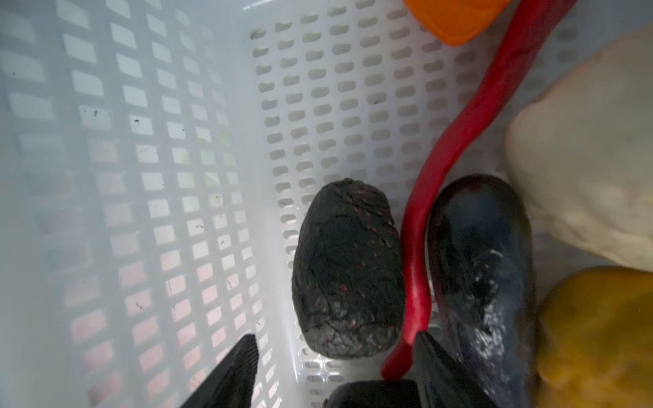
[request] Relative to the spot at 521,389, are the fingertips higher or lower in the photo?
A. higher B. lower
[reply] A
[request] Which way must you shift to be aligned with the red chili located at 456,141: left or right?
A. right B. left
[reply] A
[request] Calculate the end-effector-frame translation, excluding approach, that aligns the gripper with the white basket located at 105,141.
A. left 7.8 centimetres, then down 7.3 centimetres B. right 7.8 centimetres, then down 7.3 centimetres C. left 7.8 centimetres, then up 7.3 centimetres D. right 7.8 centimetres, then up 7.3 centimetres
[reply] C
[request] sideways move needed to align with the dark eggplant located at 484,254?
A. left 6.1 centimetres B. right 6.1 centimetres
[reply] B
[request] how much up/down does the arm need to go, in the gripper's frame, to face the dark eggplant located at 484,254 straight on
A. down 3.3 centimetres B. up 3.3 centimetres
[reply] B
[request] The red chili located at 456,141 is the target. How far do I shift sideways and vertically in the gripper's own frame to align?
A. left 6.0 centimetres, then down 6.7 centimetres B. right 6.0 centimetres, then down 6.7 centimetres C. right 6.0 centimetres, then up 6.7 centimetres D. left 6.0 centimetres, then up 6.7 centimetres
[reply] C
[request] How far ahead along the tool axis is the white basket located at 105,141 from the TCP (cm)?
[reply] 2.1 centimetres
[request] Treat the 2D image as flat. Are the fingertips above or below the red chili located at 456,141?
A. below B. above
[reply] A
